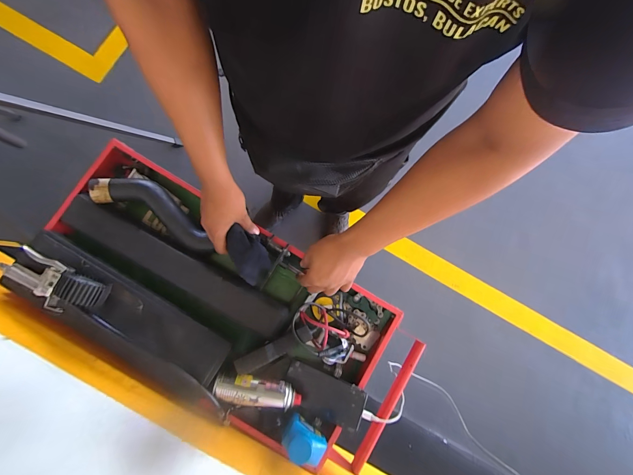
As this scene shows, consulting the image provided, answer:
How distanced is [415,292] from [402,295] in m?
0.071

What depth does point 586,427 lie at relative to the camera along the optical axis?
51.60 inches

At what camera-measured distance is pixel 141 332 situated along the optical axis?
0.532 metres

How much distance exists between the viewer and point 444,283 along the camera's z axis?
150.1 centimetres

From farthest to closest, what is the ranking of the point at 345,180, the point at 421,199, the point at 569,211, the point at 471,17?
the point at 569,211 → the point at 345,180 → the point at 421,199 → the point at 471,17

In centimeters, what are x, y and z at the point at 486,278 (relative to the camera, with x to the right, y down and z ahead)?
(96.5, 23.1, 164.2)

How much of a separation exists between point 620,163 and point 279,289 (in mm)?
1862

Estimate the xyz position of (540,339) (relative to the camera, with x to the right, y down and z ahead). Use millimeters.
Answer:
(1081, 492, 1392)

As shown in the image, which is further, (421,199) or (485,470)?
(485,470)

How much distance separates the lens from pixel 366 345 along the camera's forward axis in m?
0.633

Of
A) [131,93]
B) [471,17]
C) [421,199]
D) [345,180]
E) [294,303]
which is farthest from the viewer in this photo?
[131,93]

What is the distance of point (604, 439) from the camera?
128.1 cm

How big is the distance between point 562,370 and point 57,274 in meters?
1.879

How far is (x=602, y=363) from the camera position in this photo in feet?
4.303

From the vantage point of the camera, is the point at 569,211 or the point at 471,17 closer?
the point at 471,17

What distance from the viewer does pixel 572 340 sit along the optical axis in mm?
1373

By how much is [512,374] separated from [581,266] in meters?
0.642

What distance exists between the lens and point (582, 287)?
1.412 m

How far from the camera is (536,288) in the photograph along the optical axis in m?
1.483

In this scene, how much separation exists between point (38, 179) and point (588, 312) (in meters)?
2.419

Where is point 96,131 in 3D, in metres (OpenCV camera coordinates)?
(-0.984, -0.474, 1.317)

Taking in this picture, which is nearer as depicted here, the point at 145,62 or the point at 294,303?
the point at 145,62

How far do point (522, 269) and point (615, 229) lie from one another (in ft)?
1.406
